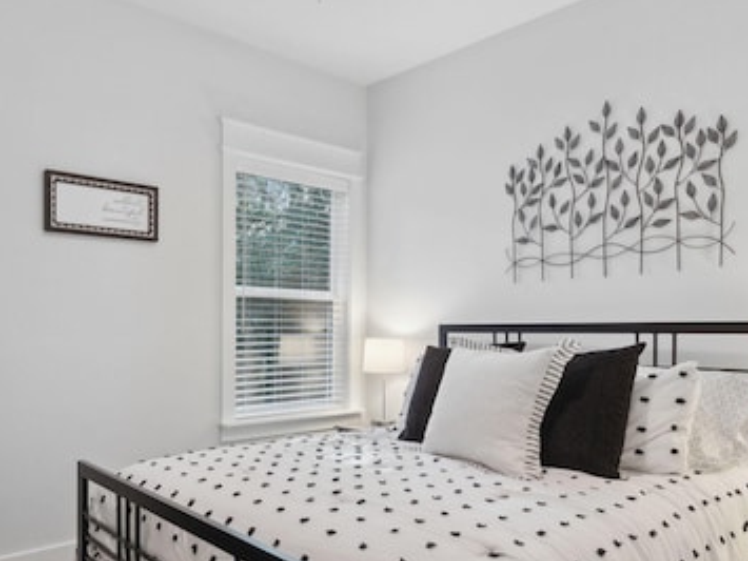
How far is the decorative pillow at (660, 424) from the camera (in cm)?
237.3
